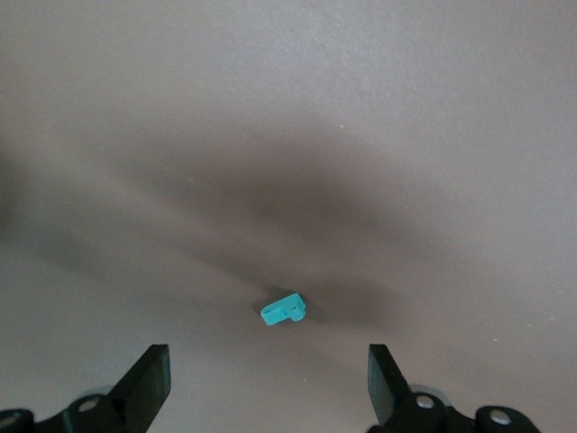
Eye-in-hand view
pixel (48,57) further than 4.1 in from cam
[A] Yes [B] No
A
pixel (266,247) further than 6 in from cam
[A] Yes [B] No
A
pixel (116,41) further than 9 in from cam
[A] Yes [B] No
B
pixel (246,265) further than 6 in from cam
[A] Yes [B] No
A
